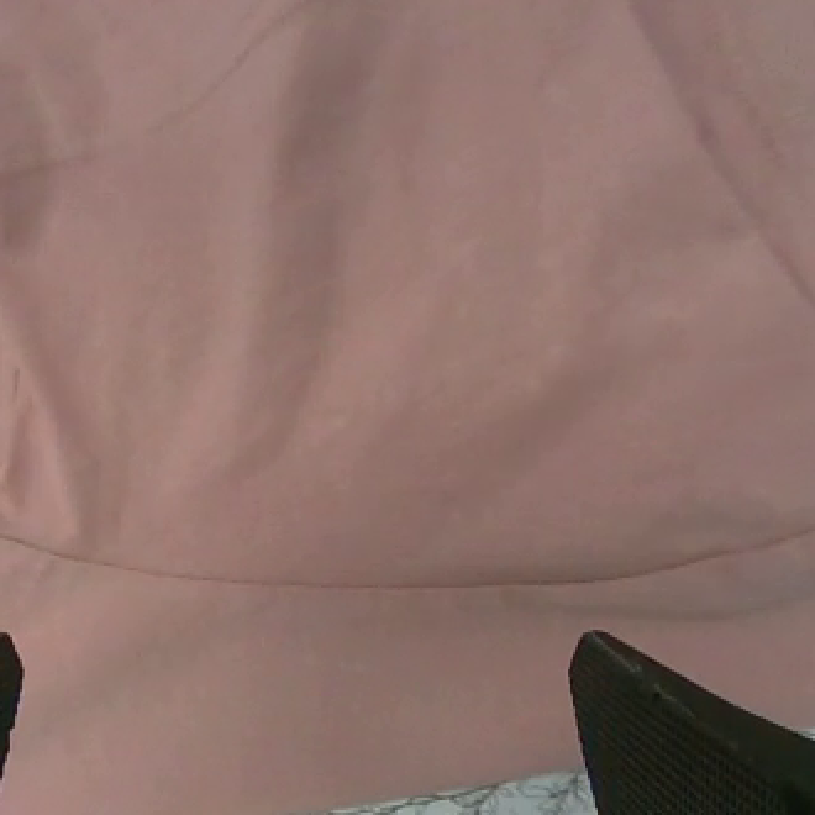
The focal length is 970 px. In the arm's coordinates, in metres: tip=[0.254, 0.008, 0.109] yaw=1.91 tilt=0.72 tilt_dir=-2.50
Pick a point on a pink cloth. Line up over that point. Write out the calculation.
Pink cloth: at (292, 327)
Where the gripper would land: (400, 529)
Offset right in the picture ≈ -0.028 m
Offset up in the picture ≈ 0.050 m
Picture right, in the arm's axes = (cos(yaw), sin(yaw)) = (cos(1.91), sin(1.91)) = (-0.333, 0.943)
Picture up, in the arm's axes = (-sin(yaw), cos(yaw)) = (-0.943, -0.333)
Move = offset right · picture right + offset up · picture up = -0.028 · (-0.333, 0.943) + 0.050 · (-0.943, -0.333) = (-0.038, -0.043) m
Goal = tip + move = (0.254, 0.008) + (-0.038, -0.043) = (0.216, -0.035) m
Distance to move = √((-0.038)² + (-0.043)²) = 0.057 m
Lined up to begin with (within 0.02 m)? 0.057 ≥ 0.02, so no
